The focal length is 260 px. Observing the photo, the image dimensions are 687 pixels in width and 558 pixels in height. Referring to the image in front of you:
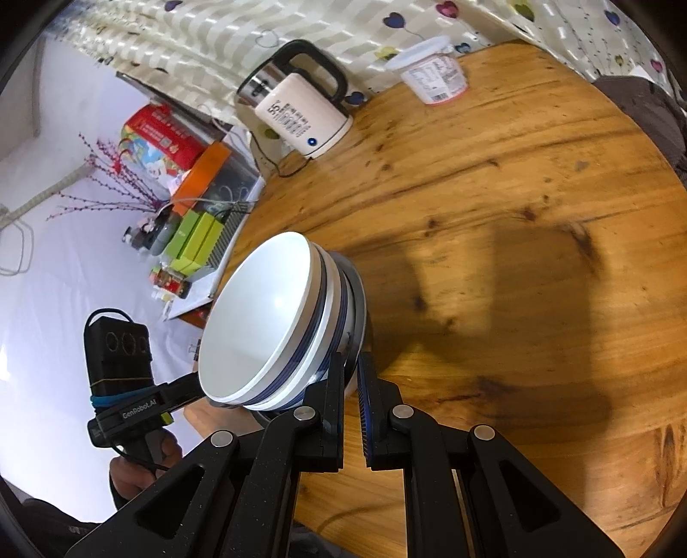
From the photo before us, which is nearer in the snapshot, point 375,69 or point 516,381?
point 516,381

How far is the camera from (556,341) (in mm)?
118

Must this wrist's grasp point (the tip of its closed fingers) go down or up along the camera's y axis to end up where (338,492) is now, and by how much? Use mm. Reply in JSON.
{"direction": "down", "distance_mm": 124}

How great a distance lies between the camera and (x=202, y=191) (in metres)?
0.692

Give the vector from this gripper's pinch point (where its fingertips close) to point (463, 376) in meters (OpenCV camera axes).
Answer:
(0.077, 0.019, 0.024)

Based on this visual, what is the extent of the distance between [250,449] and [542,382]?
152 millimetres

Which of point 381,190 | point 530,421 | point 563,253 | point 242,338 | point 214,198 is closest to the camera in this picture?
point 530,421

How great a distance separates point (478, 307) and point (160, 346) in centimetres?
136.6

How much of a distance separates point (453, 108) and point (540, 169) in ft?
0.639

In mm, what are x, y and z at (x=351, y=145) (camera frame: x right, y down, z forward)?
(16, -269, 434)

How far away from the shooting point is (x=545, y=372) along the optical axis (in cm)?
11.6

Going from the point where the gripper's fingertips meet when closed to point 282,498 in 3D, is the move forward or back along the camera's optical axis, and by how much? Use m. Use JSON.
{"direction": "back", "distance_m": 0.086}

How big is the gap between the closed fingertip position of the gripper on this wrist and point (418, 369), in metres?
0.075

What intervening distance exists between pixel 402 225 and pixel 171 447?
12.39 inches

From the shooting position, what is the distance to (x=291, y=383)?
0.126 meters

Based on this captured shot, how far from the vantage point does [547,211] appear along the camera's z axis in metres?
0.150

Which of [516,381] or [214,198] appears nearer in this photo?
[516,381]

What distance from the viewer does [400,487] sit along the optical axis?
0.459ft

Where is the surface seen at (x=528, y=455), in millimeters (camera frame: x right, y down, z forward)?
(105, 93, 100)

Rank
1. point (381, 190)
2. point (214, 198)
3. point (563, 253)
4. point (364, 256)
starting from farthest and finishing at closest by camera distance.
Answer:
point (214, 198)
point (381, 190)
point (364, 256)
point (563, 253)

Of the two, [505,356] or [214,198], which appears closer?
[505,356]

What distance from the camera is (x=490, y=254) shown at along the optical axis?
17.5 centimetres

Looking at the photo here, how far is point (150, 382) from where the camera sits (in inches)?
8.35

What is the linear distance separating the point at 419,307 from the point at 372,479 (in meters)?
0.138

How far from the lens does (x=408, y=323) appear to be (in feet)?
0.659

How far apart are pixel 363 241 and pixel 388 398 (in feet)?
0.721

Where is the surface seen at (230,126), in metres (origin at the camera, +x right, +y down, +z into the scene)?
(-0.369, -0.540, 0.686)
